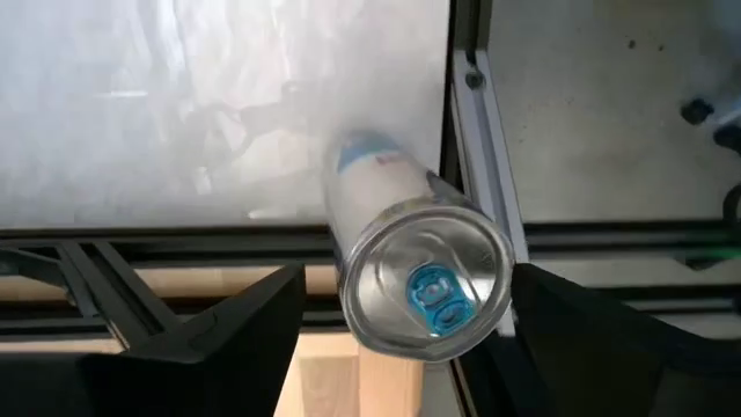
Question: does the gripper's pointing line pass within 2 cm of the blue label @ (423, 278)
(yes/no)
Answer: Yes.

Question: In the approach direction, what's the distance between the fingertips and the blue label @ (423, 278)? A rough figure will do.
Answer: 1 cm.

